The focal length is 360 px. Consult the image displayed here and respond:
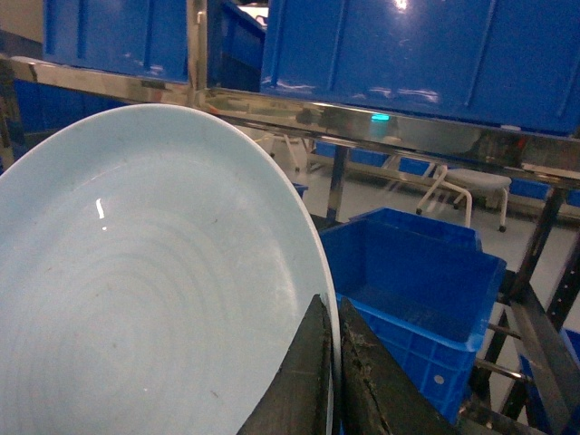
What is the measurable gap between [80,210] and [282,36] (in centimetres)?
49.8

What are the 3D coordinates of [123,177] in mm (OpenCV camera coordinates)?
(-69, -20, 146)

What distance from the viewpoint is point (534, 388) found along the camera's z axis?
727mm

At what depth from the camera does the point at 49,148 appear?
0.469 ft

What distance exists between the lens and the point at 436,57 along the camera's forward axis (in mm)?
455

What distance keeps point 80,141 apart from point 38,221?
0.04 metres

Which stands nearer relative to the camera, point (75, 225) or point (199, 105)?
point (75, 225)

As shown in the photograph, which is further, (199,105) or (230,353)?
(199,105)

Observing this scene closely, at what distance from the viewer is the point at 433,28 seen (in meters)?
0.45

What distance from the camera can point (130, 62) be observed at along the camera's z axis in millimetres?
756

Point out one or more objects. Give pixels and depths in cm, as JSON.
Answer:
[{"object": "tray", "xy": [145, 282], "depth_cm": 13.3}]

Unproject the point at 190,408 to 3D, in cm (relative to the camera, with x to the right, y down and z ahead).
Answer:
(-3.2, 5.7, 11.2)

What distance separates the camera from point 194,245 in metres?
0.13

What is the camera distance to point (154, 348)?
12.4 centimetres

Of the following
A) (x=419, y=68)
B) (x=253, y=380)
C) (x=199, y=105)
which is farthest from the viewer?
(x=199, y=105)

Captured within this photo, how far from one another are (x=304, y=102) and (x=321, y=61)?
87 millimetres

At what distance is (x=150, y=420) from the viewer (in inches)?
4.54

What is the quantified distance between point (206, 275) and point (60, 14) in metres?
0.97
